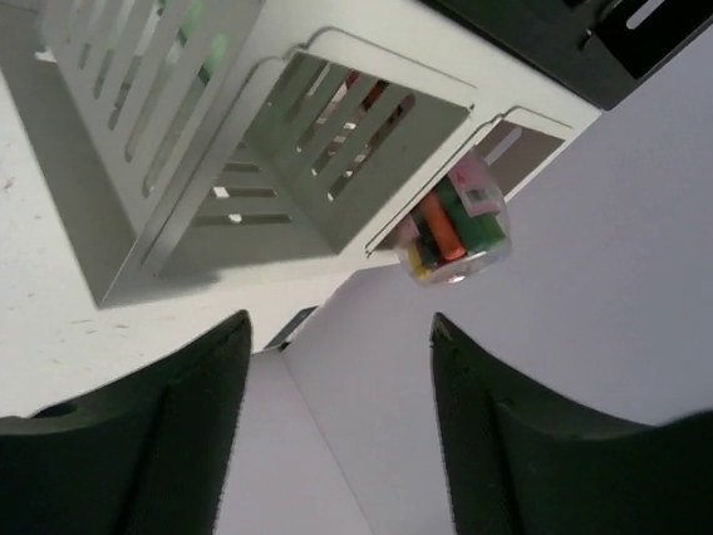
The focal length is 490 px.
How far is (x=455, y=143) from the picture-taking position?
0.163m

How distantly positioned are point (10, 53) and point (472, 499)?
0.204 meters

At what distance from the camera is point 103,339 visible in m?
0.430

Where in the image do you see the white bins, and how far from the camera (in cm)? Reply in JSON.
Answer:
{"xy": [185, 147], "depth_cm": 10.4}

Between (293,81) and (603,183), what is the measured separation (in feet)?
1.227

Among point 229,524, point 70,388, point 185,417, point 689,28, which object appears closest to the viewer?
point 185,417

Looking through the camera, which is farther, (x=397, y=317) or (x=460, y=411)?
(x=397, y=317)

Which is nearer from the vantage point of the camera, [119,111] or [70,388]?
[119,111]

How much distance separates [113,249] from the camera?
13.6 cm

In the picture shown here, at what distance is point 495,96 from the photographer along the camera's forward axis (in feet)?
0.499

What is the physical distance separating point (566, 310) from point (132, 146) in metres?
0.464

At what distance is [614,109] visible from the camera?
452 mm

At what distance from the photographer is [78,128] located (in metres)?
0.156

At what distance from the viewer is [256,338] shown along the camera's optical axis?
652 millimetres

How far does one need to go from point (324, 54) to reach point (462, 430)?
8.1cm

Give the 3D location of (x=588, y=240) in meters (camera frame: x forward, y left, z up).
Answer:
(0.478, -0.227, 0.027)

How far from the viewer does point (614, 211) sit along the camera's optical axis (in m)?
0.461

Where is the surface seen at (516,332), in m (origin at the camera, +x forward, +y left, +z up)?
(0.536, -0.175, -0.071)
